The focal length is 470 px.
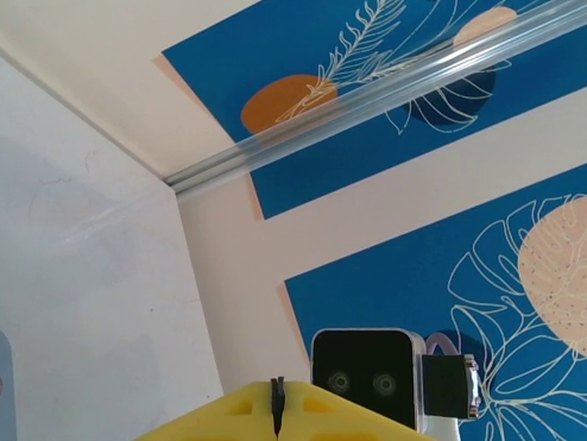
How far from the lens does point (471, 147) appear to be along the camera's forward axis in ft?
2.423

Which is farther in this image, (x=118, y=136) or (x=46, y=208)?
(x=118, y=136)

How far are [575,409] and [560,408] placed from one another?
0.017 m

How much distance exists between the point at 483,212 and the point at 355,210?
0.618ft

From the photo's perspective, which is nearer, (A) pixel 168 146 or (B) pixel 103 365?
(B) pixel 103 365

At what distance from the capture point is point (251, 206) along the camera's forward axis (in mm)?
804

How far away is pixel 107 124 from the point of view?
2.083 ft

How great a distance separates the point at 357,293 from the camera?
0.713 metres

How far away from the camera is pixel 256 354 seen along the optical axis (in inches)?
28.14

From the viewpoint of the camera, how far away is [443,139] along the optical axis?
2.477 ft

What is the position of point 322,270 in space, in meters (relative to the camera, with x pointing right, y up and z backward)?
(0.045, -0.079, -0.738)

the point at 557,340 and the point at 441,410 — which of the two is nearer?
the point at 441,410

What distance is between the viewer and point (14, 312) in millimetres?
353

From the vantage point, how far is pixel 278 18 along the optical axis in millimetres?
601

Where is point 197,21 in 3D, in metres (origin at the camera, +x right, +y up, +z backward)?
(-0.115, 0.238, -0.559)

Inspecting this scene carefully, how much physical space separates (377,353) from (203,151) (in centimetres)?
65.3

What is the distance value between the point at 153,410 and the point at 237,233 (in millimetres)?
363

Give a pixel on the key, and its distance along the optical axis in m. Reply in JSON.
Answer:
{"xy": [276, 388], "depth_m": 0.085}
